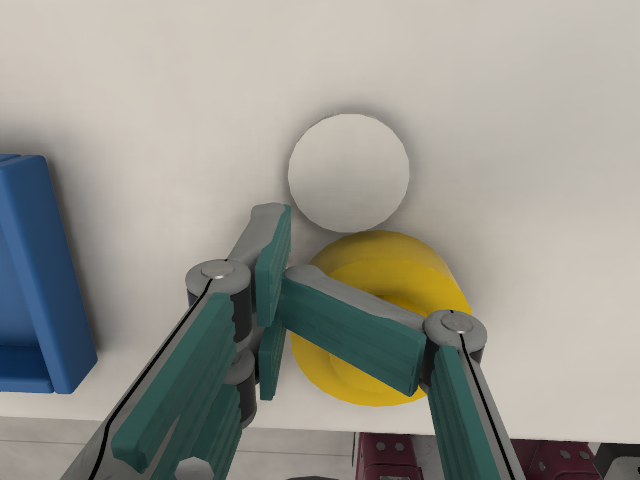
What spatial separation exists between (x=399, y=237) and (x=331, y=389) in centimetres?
6.8

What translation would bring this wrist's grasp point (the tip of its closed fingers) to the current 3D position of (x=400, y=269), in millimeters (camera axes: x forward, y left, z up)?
(6, -29, 5)

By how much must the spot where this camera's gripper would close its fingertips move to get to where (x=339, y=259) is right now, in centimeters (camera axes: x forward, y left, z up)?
(1.3, -0.8, 0.8)

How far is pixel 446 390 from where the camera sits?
0.266ft

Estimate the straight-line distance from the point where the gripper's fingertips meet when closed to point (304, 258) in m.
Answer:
0.035

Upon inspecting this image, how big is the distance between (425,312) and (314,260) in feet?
0.157

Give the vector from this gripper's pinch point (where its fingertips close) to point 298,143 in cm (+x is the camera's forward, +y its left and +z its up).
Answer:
(0.6, 0.7, 4.9)

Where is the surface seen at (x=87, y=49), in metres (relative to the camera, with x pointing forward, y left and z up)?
(0.135, 0.080, 0.065)

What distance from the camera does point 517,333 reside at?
17.8 centimetres

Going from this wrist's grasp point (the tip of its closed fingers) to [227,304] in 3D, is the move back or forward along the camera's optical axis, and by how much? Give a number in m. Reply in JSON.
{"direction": "back", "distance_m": 0.048}

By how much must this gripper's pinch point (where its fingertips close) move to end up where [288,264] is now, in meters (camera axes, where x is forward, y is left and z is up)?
(0.035, 0.012, 0.005)

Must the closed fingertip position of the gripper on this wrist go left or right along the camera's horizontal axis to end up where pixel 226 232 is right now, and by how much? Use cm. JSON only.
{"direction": "left", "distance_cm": 3.8}

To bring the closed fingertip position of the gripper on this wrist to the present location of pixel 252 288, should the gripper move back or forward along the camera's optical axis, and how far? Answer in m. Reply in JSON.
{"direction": "back", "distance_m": 0.026}

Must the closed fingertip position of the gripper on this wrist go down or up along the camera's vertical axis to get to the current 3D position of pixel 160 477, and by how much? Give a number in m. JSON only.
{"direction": "down", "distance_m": 0.020}

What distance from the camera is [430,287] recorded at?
0.141 metres

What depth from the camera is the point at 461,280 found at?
6.60 inches

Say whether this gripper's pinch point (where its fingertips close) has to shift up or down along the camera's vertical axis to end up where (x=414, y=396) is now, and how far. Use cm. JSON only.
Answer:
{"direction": "down", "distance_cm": 5.0}

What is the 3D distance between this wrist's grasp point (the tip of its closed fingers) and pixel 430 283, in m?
0.041

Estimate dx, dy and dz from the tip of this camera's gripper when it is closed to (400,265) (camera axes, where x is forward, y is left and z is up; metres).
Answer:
(0.005, -0.029, 0.006)

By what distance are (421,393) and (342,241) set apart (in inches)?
2.78
